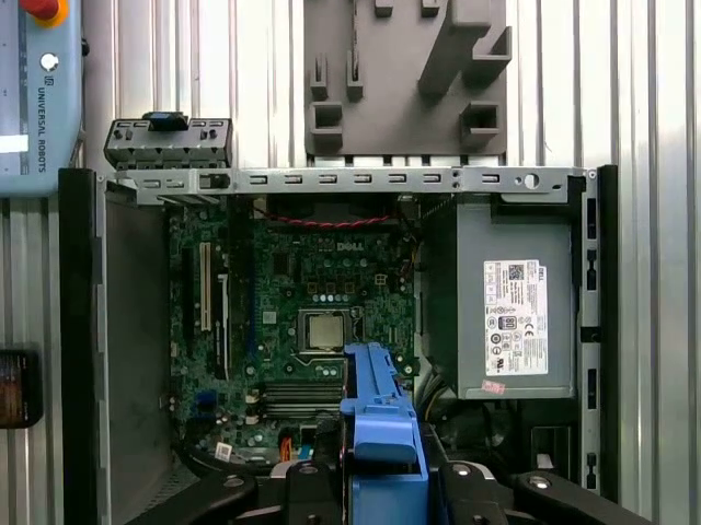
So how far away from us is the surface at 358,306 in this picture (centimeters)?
42.6 cm

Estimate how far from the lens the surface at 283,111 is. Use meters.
0.445 m

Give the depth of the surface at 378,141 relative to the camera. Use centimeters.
43.9 cm

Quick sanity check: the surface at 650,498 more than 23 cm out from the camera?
yep

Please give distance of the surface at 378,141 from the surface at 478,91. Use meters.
0.115 m

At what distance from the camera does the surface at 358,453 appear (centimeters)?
11.7 cm

